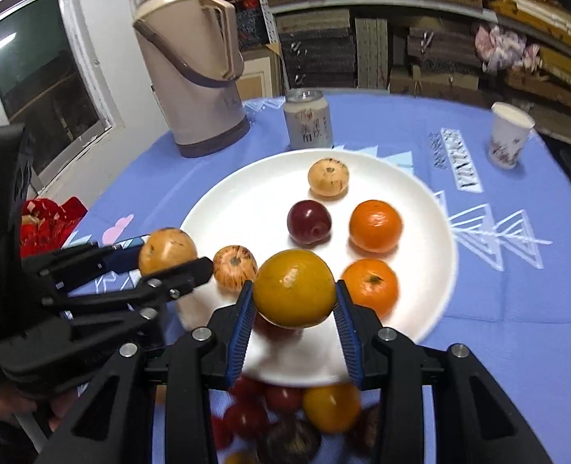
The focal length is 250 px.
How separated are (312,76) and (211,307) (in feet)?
4.371

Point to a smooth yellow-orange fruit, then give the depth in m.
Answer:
(295, 287), 0.097 m

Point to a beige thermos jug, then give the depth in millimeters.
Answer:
[192, 69], 300 millimeters

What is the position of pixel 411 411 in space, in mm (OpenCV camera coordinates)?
(29, 43, 42)

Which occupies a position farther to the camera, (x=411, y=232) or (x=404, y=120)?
(x=404, y=120)

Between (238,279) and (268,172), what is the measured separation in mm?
152

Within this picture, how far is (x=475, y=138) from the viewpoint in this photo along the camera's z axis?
314 mm

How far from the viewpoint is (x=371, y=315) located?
8.6 centimetres

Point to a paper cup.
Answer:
(508, 138)

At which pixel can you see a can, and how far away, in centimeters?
[308, 124], 30.8 centimeters

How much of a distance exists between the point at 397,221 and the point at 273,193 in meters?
0.151

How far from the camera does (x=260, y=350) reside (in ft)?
0.557

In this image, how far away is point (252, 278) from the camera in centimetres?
19.4

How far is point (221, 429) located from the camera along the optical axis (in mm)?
125

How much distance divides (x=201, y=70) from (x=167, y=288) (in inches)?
14.27

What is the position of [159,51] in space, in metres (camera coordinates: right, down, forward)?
(-0.206, -0.286, 0.282)

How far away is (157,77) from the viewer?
1.071ft

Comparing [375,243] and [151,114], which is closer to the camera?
[375,243]

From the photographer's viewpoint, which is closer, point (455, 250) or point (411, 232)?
point (455, 250)

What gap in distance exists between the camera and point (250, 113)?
512 mm

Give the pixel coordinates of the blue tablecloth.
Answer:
(520, 283)

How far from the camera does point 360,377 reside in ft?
0.203
